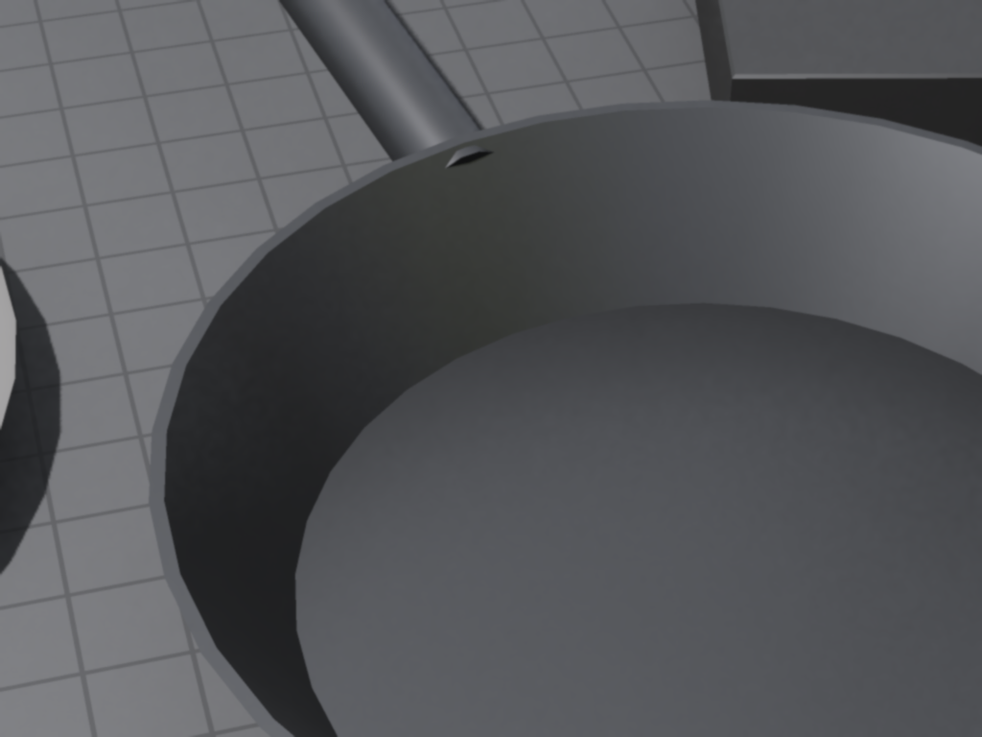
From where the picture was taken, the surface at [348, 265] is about 0.524 m away.
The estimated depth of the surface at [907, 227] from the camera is 0.547 m.
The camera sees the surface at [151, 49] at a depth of 0.651 m.
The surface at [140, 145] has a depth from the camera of 0.616 m.
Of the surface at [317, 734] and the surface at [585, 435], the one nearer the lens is the surface at [317, 734].
